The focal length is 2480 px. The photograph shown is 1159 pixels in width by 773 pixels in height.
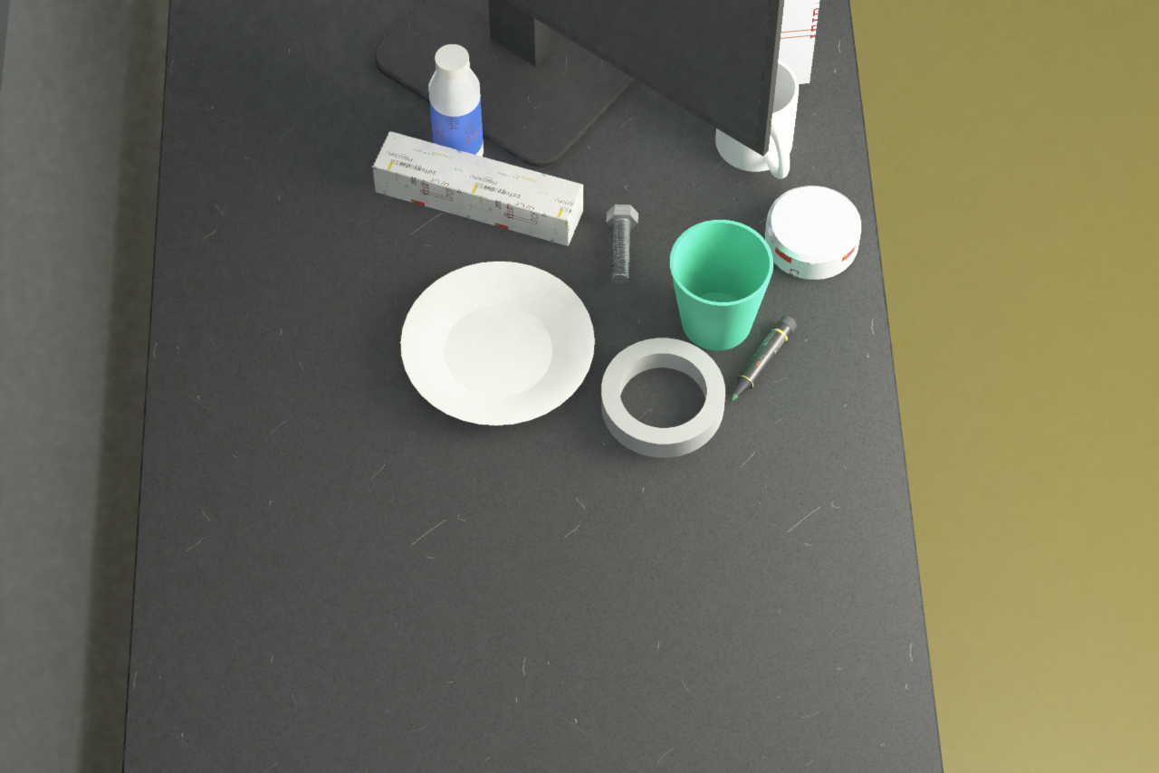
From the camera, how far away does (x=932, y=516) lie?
295.2 centimetres

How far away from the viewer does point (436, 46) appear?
2.367m

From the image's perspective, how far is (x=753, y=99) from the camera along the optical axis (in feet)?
7.006

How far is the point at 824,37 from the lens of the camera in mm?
2385

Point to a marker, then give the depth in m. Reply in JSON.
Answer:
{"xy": [764, 355], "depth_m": 2.180}

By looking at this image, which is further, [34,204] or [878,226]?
[878,226]

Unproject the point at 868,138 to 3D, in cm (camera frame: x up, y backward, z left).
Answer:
(32.3, -324.2, -37.8)

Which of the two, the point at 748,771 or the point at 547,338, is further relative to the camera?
the point at 547,338

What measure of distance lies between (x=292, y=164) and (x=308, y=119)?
0.054 m

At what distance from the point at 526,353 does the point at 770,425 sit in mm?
225

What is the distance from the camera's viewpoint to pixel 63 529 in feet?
6.519

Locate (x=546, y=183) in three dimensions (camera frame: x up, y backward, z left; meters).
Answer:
(0.184, -2.245, 0.030)

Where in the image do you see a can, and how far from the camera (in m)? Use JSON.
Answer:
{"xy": [813, 232], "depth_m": 2.224}

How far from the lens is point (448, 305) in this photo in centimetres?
221.3

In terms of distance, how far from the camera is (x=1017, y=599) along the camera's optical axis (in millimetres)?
2895

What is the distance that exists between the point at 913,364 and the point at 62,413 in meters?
1.348

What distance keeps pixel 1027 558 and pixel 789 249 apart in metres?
0.850

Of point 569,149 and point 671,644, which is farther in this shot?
point 569,149

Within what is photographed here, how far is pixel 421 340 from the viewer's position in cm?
219.1
